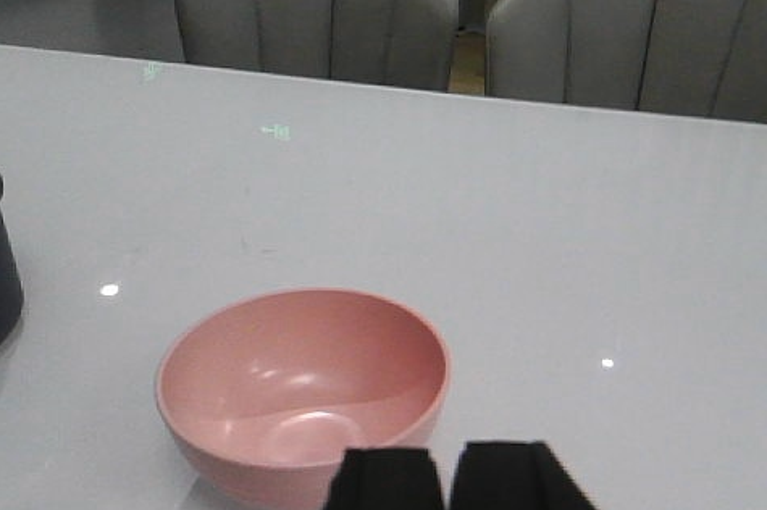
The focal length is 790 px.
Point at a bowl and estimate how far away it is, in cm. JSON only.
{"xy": [294, 378], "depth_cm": 40.7}
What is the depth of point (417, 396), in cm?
41.0
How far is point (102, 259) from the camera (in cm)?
55.8
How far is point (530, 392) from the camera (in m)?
0.448
